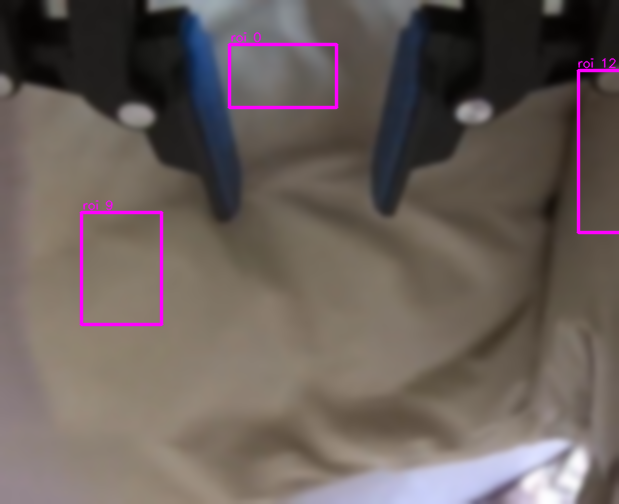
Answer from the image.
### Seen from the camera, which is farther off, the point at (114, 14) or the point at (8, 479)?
point at (8, 479)

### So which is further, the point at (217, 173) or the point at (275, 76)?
point at (275, 76)

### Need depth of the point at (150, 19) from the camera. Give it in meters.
0.071

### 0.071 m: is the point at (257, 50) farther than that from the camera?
yes

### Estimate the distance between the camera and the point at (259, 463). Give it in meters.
0.178

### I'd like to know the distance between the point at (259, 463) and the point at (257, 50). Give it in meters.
0.150

